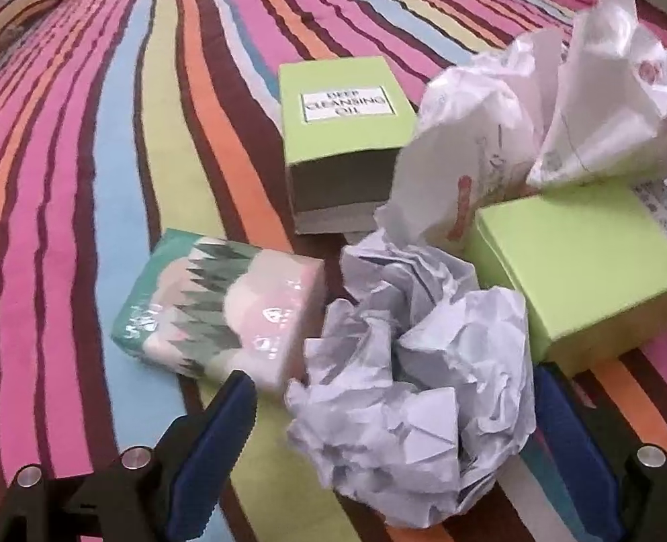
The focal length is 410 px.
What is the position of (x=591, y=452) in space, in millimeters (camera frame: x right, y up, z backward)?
(52, -38, -67)

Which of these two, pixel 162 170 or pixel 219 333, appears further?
pixel 162 170

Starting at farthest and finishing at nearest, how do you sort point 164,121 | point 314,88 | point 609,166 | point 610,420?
point 164,121
point 314,88
point 609,166
point 610,420

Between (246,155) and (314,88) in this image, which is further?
(246,155)

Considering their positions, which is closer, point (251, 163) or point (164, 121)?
point (251, 163)

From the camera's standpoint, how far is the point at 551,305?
0.317ft

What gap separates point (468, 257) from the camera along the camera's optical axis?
127 mm

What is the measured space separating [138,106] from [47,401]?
0.714ft

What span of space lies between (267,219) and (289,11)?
30.9 centimetres

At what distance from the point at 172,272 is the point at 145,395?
0.048 m

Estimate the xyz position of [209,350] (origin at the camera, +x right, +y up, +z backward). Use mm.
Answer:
(-41, -25, -129)

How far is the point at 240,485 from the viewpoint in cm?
12.1

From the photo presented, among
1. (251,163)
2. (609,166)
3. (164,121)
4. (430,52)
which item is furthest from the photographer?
(430,52)

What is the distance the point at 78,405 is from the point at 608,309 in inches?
7.42

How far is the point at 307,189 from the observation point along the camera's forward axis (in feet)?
0.521

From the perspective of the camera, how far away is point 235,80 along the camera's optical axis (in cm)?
27.7

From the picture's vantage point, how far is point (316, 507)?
116 millimetres

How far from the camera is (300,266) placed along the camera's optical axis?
14.4 centimetres

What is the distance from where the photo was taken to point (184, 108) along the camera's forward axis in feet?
0.845

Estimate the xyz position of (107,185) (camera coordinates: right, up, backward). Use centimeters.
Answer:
(-13.4, 4.9, -21.3)

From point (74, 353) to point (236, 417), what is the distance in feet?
0.332

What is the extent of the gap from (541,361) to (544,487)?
0.169 ft

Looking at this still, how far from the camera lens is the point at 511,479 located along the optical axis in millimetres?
116
